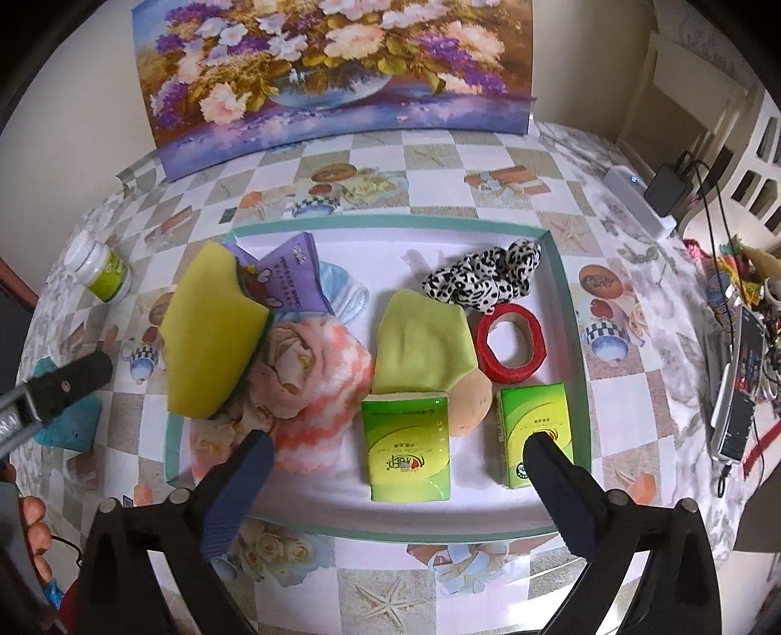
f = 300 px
Input: Is the tray at pixel 383,250 at a smaller or larger distance from the camera than the sponge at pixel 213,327? Say closer or farther.
Output: Farther.
Input: In the robot's view, is the green tissue pack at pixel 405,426 wider than 67 mm? True or false?
Output: False.
Input: To put the tray at pixel 383,250 where the sponge is, should it go right or left in the photo?
Output: Left.
Input: The purple packet: which way does the green tissue pack have to move to get there, right or left?
Output: Left.
